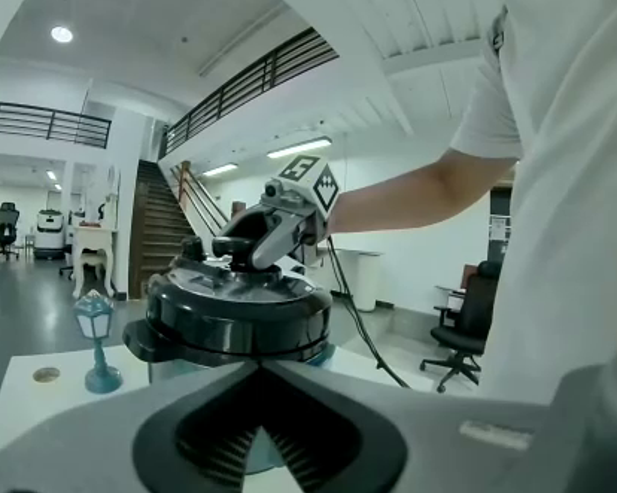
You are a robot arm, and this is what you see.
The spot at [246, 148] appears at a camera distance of 4.11 metres.
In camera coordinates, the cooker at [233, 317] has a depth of 0.19 metres.
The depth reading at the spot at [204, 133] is 3.62 metres.
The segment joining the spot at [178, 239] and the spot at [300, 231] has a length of 3.62 metres.
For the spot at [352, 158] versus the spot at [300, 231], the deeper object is the spot at [352, 158].
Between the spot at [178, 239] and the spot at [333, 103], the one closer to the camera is the spot at [333, 103].
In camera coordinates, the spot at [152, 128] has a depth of 5.66 metres.
